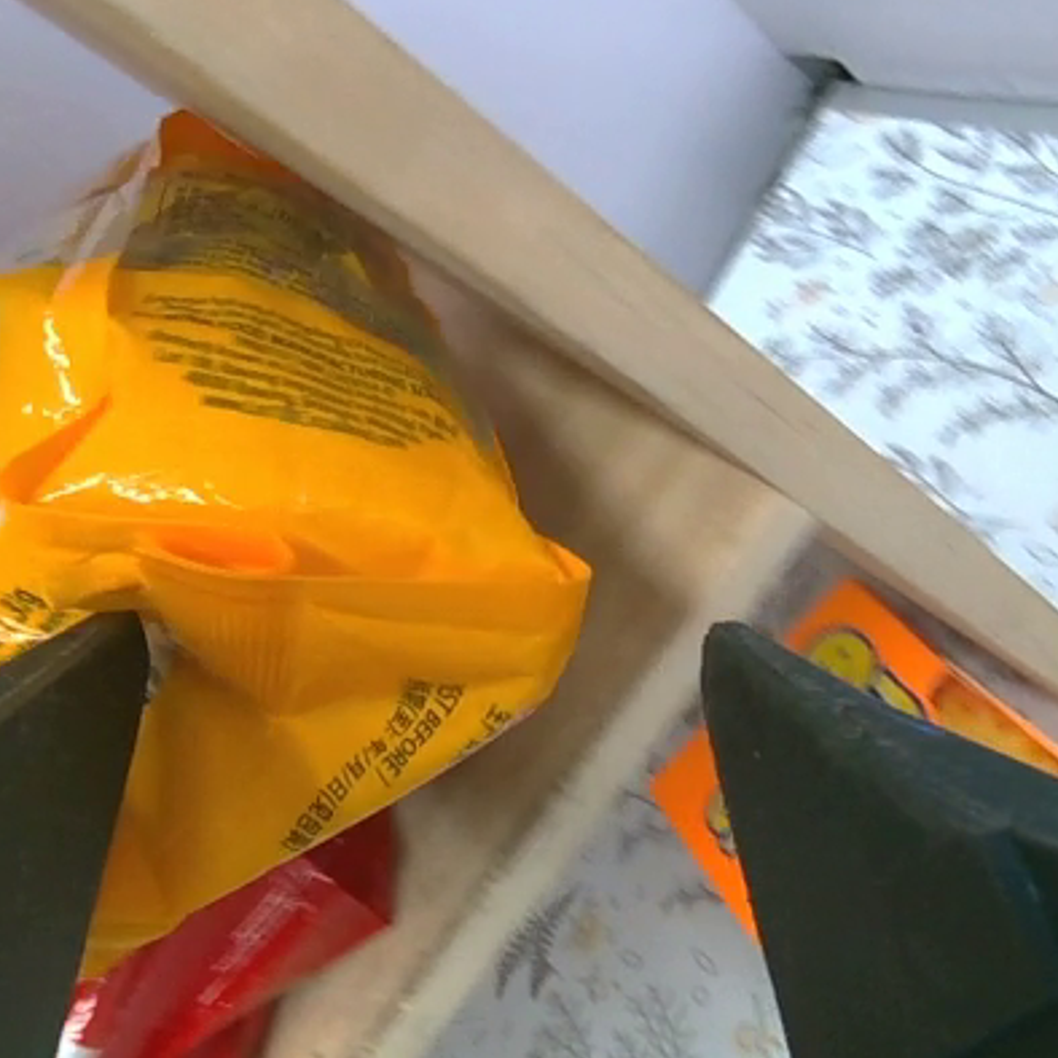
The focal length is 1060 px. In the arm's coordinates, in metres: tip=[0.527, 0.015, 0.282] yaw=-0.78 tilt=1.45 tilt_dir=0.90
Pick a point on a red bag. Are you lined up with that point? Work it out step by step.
Red bag: at (167, 1029)
Going straight down, the gripper lands at: (420, 641)
Offset right in the picture ≈ -0.084 m
Offset up in the picture ≈ -0.045 m
Picture right, in the arm's axes = (cos(yaw), sin(yaw)) = (cos(-0.78), sin(-0.78)) = (0.711, -0.703)
Picture up, in the arm's axes = (-sin(yaw), cos(yaw)) = (0.703, 0.711)
Move = offset right × picture right + offset up × picture up = -0.084 × (0.711, -0.703) + (-0.045) × (0.703, 0.711) = (-0.091, 0.027) m
Target = tip + move = (0.527, 0.015) + (-0.091, 0.027) = (0.436, 0.042) m
Distance to move = √((-0.091)² + 0.027²) = 0.095 m
Lined up (within 0.02 m)? 0.095 ≥ 0.02, so no
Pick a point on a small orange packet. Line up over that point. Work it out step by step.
Small orange packet: at (847, 632)
Going straight down, the gripper lands at: (420, 641)
Offset right in the picture ≈ -0.016 m (as if seen from straight overhead; perspective puts the point's pixel right of the landing spot)
Offset up in the picture ≈ 0.080 m
Picture right, in the arm's axes = (cos(yaw), sin(yaw)) = (cos(-0.78), sin(-0.78)) = (0.711, -0.703)
Picture up, in the arm's axes = (-sin(yaw), cos(yaw)) = (0.703, 0.711)
Move = offset right × picture right + offset up × picture up = -0.016 × (0.711, -0.703) + 0.080 × (0.703, 0.711) = (0.045, 0.068) m
Target = tip + move = (0.527, 0.015) + (0.045, 0.068) = (0.572, 0.083) m
Distance to move = √(0.045² + 0.068²) = 0.082 m
Lined up already (within 0.02 m)? 0.082 ≥ 0.02, so no
